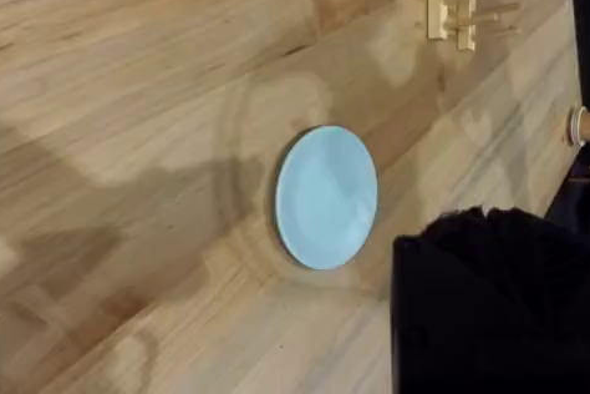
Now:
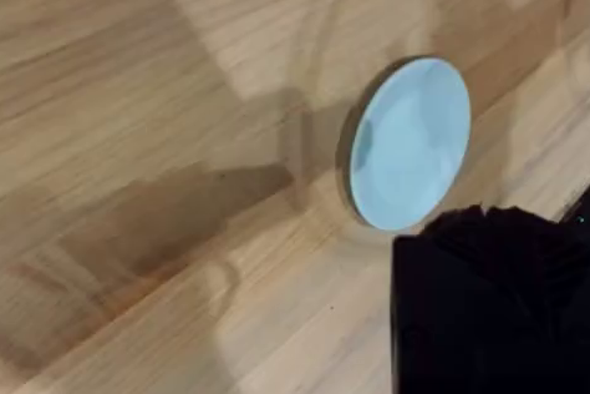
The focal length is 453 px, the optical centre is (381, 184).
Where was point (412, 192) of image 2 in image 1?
[337, 236]
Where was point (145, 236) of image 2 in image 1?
[109, 278]
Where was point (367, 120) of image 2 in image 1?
[285, 177]
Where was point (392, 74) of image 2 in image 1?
[300, 139]
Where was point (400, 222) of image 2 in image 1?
[331, 262]
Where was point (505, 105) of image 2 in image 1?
[408, 161]
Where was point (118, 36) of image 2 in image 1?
[84, 125]
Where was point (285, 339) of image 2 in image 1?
[241, 377]
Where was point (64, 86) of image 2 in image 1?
[46, 162]
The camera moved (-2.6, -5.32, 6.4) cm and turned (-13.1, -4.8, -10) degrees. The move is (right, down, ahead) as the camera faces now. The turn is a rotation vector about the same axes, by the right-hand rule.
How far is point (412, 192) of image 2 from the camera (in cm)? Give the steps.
Same point in image 1: (337, 236)
Lens distortion: small
Corrected for the turn = (337, 236) rotated by (13.1, 4.8, 10) degrees = (376, 127)
Disparity in y = 127 - 192 = -65 px
Pixels from centre = 127 - 184 = -57 px
Depth = (focal length × move down - pixels from centre × move ahead) / disparity = (453 × (-5.32) - (-57) × 6.4) / (-65) = (-2409.96 - (-364.8)) / (-65) = -2045.16 / (-65) = 31.5 cm
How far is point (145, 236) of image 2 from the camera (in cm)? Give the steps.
Same point in image 1: (109, 278)
Lens distortion: small
Corrected for the turn = (109, 278) rotated by (13.1, 4.8, 10) degrees = (158, 129)
Disparity in y = 129 - 236 = -107 px
Pixels from centre = 129 - 184 = -55 px
Depth = (focal length × move down - pixels from centre × move ahead) / disparity = (453 × (-5.32) - (-55) × 6.4) / (-107) = (-2409.96 - (-352)) / (-107) = -2057.96 / (-107) = 19.2 cm
